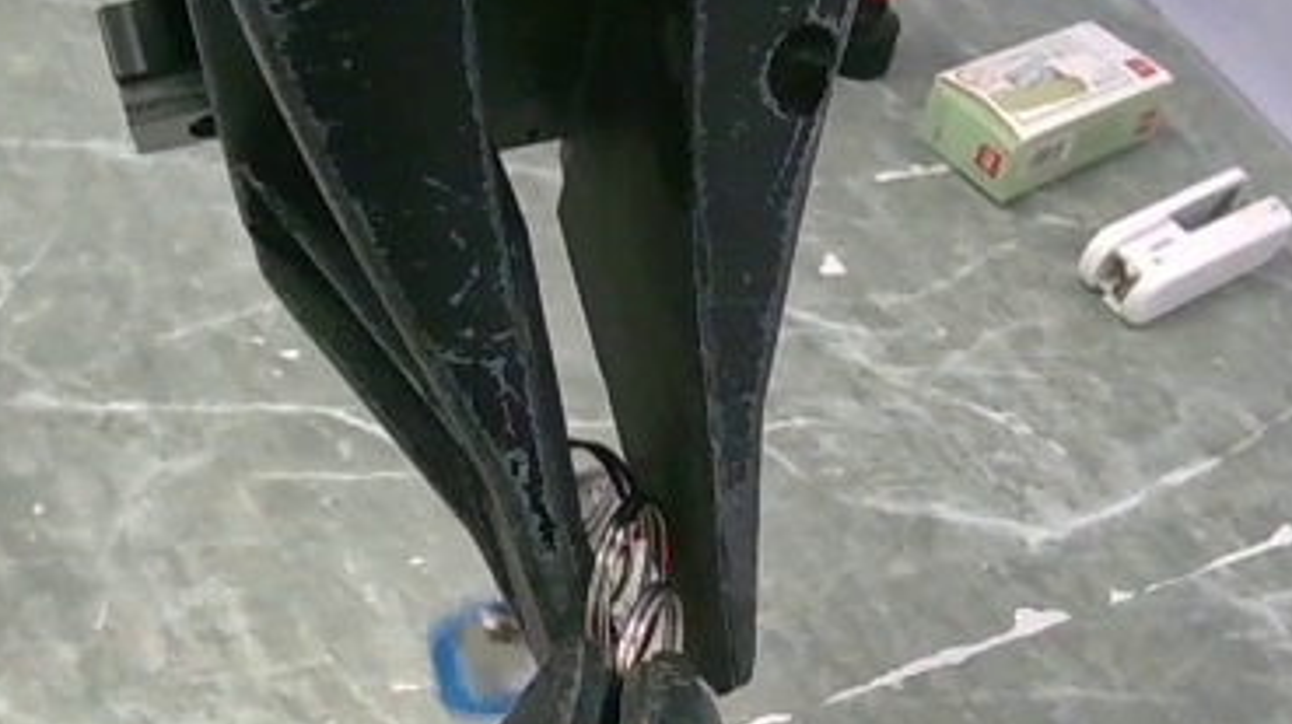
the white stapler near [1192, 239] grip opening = 4.3 centimetres.
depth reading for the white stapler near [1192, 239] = 57.9 centimetres.
